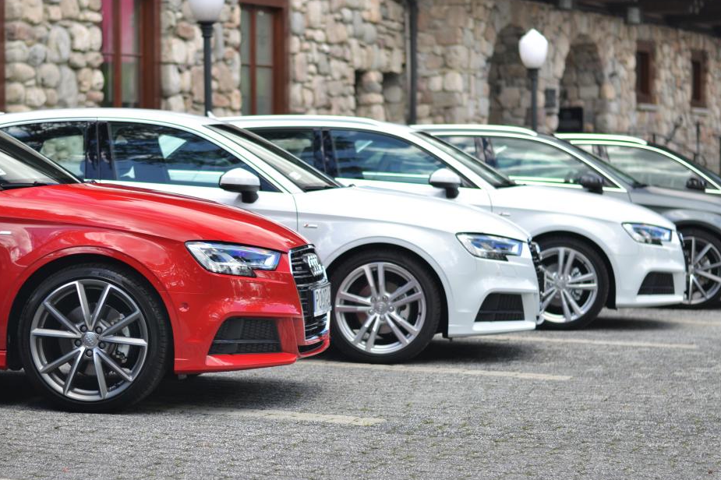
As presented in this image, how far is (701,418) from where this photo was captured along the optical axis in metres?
6.89

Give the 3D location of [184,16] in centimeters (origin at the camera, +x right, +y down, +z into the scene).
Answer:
(-221, -280, 1770)

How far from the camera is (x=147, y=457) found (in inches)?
226

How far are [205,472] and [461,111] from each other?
17817 mm

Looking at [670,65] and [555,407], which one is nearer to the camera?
[555,407]

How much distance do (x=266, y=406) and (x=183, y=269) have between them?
3.03 ft

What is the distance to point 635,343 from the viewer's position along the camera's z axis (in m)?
10.0

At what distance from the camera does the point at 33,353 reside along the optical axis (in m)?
6.65

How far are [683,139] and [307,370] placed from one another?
87.1 ft

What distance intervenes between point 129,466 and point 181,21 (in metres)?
12.7

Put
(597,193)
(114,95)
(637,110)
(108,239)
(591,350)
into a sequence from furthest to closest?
(637,110) → (114,95) → (597,193) → (591,350) → (108,239)

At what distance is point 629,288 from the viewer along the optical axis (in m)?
10.7

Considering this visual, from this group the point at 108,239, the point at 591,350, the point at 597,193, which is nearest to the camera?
the point at 108,239

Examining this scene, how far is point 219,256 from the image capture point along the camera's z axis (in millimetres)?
6706

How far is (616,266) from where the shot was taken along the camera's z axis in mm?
10737

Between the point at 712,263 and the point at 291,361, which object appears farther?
the point at 712,263

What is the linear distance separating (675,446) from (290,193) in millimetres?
3295

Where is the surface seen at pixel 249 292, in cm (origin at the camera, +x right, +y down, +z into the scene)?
(-53, 25, 672)

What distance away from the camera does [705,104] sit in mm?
35198

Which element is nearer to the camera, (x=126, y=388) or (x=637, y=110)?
(x=126, y=388)

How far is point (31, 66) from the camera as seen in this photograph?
1524cm

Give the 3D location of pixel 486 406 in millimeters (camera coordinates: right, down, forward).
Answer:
(639, 843, 7142)

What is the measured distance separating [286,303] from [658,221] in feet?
16.3
